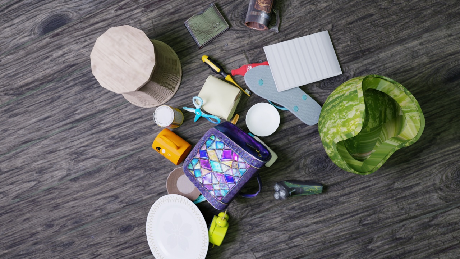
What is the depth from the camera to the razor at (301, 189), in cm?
98.6
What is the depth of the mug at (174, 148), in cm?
101.7
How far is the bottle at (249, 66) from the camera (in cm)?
102.9
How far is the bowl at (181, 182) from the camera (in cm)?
104.8
